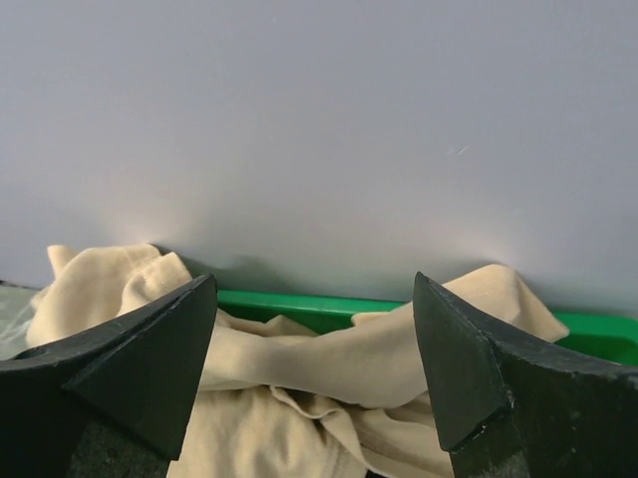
For alignment with the green tray at pixel (608,338), would you move the gripper left or right? right
